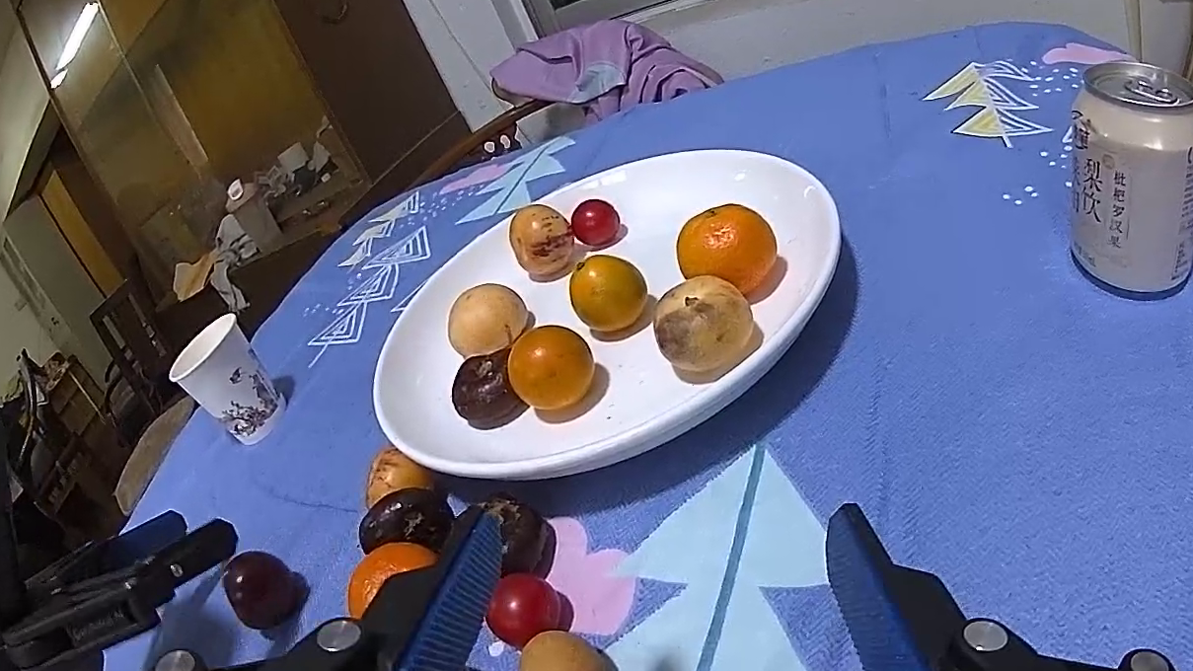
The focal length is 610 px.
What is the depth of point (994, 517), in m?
0.174
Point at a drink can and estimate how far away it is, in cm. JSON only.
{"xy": [1142, 134], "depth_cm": 16.7}
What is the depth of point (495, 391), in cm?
27.5
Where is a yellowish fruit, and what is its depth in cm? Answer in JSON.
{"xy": [604, 286], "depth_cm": 28.8}
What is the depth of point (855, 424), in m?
0.225
